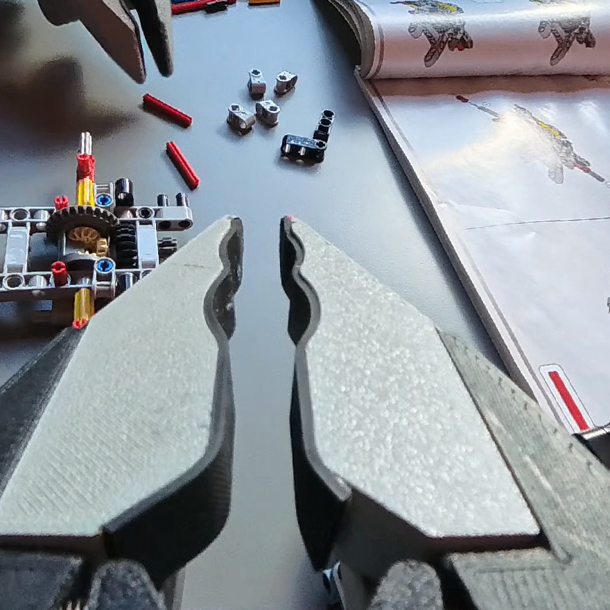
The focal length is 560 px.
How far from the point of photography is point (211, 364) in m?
0.09

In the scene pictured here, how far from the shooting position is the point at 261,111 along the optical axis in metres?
0.30

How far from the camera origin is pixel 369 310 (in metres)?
0.10

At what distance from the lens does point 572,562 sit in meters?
0.07

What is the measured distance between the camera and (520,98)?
34.7 cm

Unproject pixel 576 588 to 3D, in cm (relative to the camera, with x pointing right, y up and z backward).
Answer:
(2.8, -3.0, -6.3)

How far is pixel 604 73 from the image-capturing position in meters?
0.37

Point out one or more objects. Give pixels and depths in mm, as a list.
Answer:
- grey gear assembly (73,252): 210 mm

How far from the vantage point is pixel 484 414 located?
83mm

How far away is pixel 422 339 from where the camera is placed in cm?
9.6
